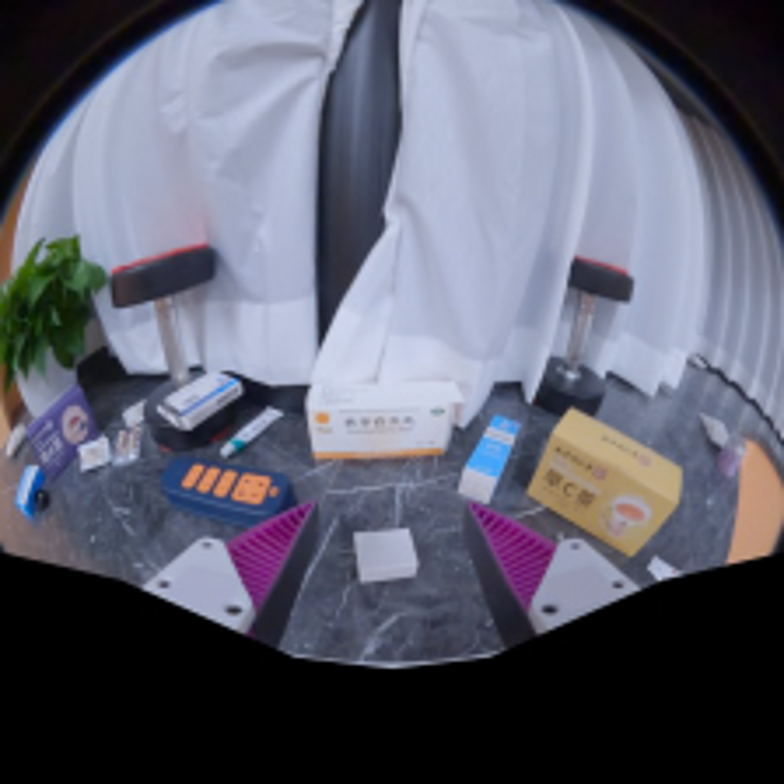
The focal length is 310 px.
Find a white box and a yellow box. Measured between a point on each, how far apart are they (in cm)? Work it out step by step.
White box: at (418, 418), depth ~ 35.9 cm
Yellow box: at (610, 484), depth ~ 23.6 cm
Difference in the image plane ~ 19.7 cm
Depth difference = 35.9 - 23.6 = 12.3 cm
Straight-line distance = sqrt(difference in the image plane**2 + depth difference**2) = sqrt(19.7**2 + 12.3**2) = 23.2 cm
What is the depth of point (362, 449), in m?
0.37
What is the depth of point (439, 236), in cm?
29.8
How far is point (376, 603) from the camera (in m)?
0.22
